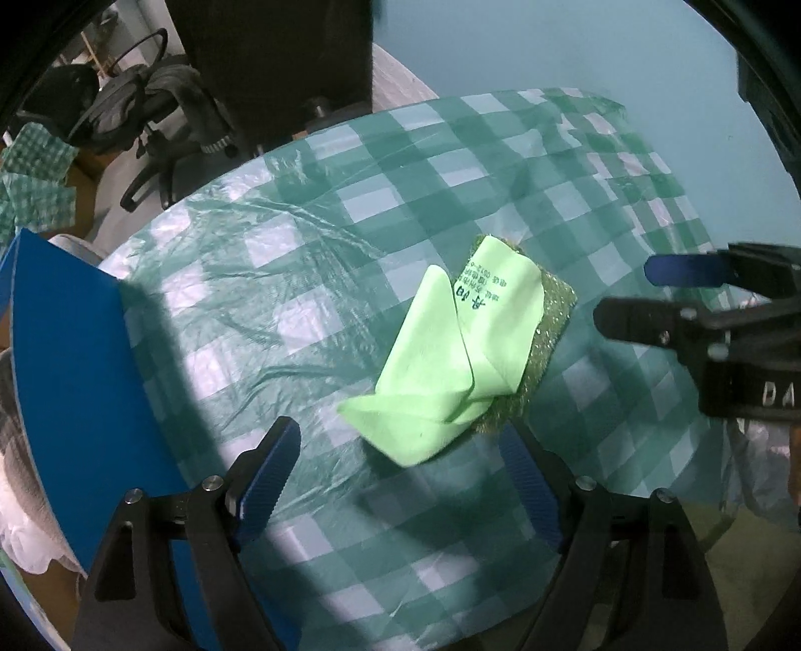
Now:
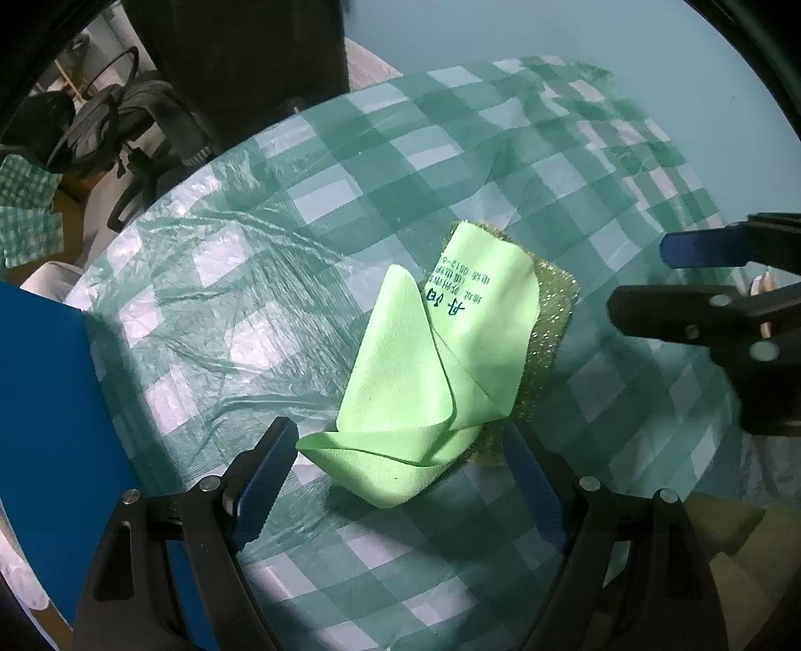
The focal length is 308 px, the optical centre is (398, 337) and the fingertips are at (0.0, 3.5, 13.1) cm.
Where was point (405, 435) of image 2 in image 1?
[434, 398]
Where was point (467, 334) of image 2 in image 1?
[486, 325]
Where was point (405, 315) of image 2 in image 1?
[439, 304]
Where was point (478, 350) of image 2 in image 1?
[494, 338]
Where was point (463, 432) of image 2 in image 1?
[478, 404]
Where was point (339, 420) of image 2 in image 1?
[378, 385]
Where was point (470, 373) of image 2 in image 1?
[486, 355]
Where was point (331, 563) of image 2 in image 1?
[351, 523]
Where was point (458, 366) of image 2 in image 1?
[477, 349]
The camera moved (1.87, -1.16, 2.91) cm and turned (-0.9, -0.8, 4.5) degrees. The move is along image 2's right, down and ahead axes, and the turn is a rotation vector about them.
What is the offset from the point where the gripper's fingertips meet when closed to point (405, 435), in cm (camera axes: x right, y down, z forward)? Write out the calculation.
In image 1: (434, 398)
Lens distortion: small
Without the rotation = (434, 398) rotated by (0.9, 0.8, -4.5) degrees = (443, 390)
Parallax in y = 390 - 435 = -45 px
Pixels from centre = 390 - 337 = 53 px
Depth = (focal length * move down - pixels from centre * move ahead) / parallax = (308 * (-1.16) - 53 * 2.91) / (-45) = (-357.28 - 154.23) / (-45) = -511.51 / (-45) = 11.4 cm
Right of the camera ≈ 0.3 cm
Down from the camera ≈ 3.8 cm
Offset = (right, down, depth) - fingertips = (0.3, 3.8, 11.4) - (0.0, 3.5, 13.1) = (0.3, 0.3, -1.7) cm
Between the fingers? yes
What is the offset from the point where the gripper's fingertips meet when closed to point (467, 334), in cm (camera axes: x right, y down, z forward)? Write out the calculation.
In image 1: (486, 325)
Lens distortion: too large to triangulate
Depth by eye ≈ 12.7 cm
Right of the camera = (x - centre x) * depth / focal length = (467 - 398) * 12.7 / 308 = 2.8 cm
Down from the camera = (y - centre y) * depth / focal length = (334 - 337) * 12.7 / 308 = -0.1 cm
Offset = (right, down, depth) - fingertips = (2.8, -0.1, 12.7) - (0.0, 3.5, 13.1) = (2.8, -3.6, -0.4) cm
Between the fingers? no
